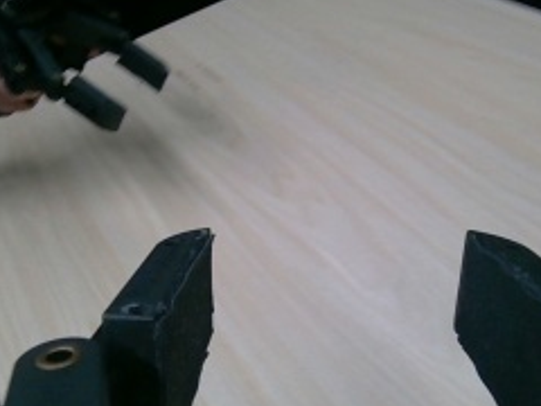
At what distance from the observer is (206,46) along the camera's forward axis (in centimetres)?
57.9

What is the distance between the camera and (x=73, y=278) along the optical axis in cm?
36.9

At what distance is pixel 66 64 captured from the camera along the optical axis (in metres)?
0.399

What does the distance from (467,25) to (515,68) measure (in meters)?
0.092

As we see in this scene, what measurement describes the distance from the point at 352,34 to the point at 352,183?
0.754 feet

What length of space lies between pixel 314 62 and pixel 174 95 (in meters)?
0.150

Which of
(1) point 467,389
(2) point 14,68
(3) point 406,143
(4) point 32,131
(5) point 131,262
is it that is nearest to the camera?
(1) point 467,389

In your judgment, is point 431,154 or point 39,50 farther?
point 431,154

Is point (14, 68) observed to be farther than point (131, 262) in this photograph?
No

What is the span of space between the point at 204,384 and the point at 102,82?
39.4 cm

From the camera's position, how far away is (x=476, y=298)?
0.298ft

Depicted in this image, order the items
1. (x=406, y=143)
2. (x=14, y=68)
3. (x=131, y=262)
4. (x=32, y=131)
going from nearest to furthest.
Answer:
1. (x=14, y=68)
2. (x=131, y=262)
3. (x=406, y=143)
4. (x=32, y=131)

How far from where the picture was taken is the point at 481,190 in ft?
1.183

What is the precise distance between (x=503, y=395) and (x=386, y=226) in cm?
27.6

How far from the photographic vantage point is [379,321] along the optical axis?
0.303 meters

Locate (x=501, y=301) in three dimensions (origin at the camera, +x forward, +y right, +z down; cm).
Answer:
(8.3, 4.0, 1.7)

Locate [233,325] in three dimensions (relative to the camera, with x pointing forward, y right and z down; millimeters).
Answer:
(318, -24, 81)

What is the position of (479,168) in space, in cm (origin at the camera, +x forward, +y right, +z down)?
(37.6, 16.2, -2.7)

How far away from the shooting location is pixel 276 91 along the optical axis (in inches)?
19.44

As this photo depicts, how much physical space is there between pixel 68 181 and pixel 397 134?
295mm

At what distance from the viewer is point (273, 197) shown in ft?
1.288

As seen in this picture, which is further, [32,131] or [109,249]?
[32,131]

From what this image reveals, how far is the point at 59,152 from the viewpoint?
0.483 m
